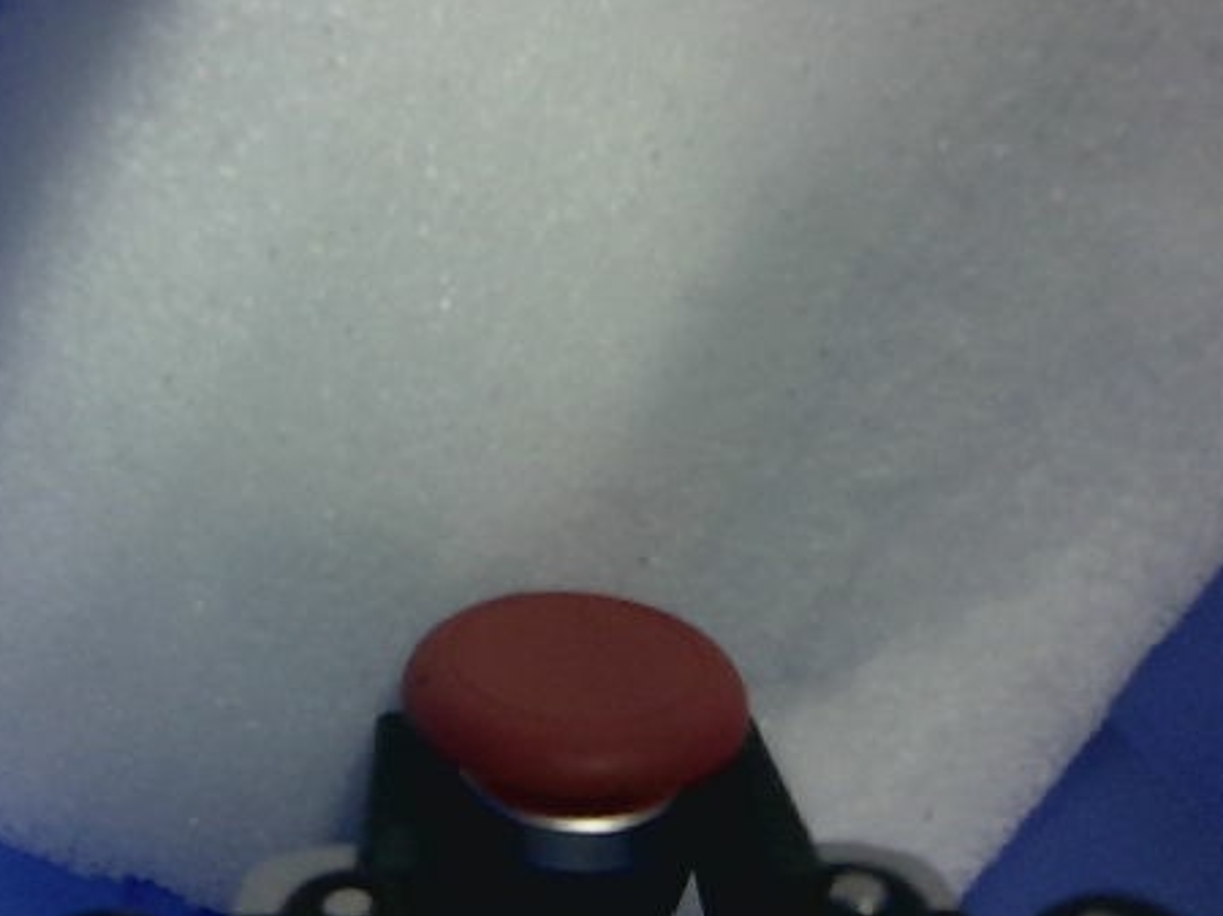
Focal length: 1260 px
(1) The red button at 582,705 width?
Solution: about 3.9 centimetres
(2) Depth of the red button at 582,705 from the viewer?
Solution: about 14.1 centimetres
